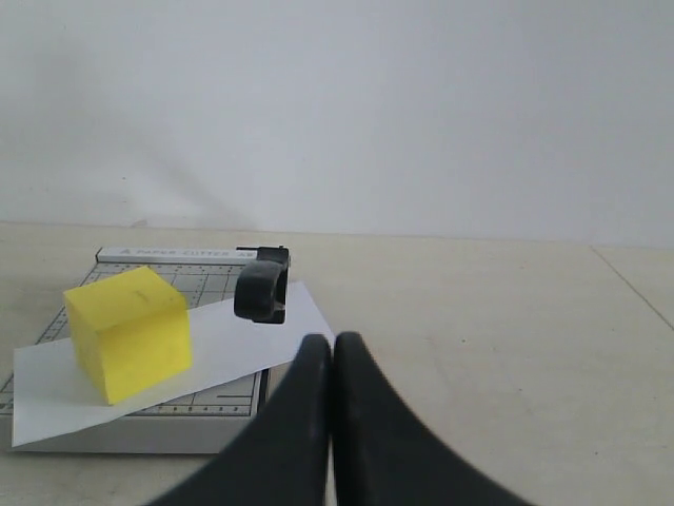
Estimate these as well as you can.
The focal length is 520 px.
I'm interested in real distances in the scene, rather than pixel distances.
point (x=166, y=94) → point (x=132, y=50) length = 2.2 inches
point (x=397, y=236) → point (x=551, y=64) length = 10.5 inches
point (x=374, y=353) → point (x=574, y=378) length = 6.7 inches
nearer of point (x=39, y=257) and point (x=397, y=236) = point (x=39, y=257)
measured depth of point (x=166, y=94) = 23.1 inches
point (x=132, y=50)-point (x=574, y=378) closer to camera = point (x=574, y=378)
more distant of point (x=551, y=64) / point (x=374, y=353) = point (x=551, y=64)
